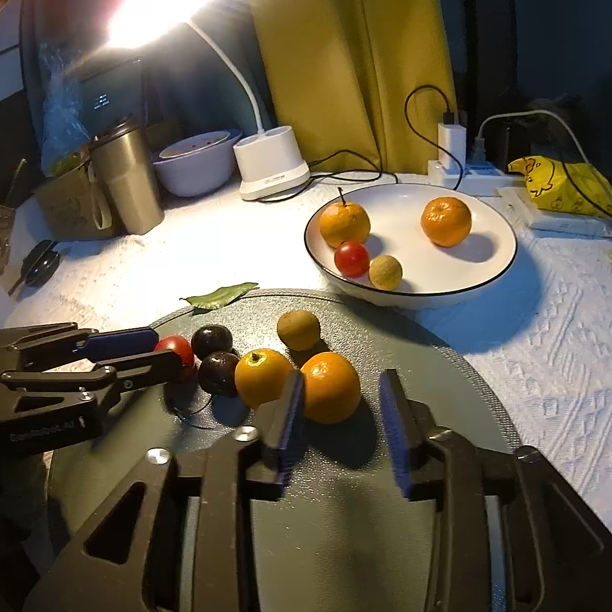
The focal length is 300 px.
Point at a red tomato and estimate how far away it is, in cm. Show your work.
Location: (352, 259)
Endpoints: (334, 259), (369, 259)
Size in the image = 369 − 334 = 35 px
Actual size ≈ 2.6 cm
Depth = focal length × actual size / size in the image = 300 × 2.6 / 35 = 22.3 cm
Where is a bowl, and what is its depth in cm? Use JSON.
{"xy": [196, 165], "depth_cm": 35.8}
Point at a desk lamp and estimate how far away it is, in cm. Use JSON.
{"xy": [272, 165], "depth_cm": 38.9}
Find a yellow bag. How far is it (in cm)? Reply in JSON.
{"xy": [548, 185], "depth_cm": 24.4}
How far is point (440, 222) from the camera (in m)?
0.227
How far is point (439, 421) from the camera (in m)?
0.142
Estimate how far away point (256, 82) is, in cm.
35.4
